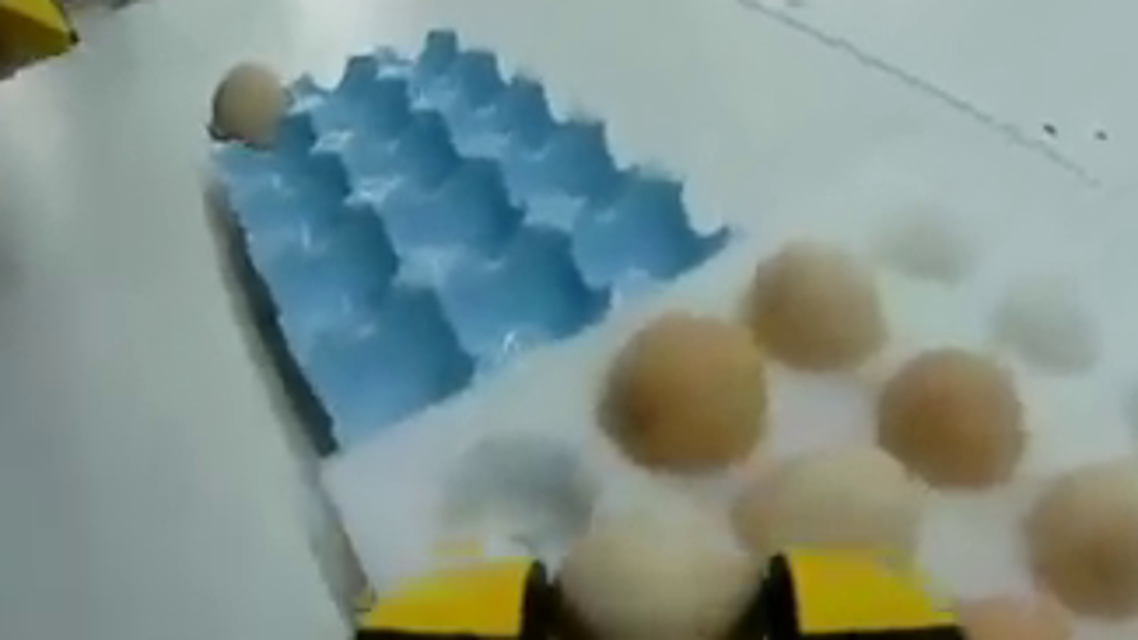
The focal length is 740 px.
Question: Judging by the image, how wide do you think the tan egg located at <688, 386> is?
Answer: 1.6 in

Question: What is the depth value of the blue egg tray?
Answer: 10.2 in

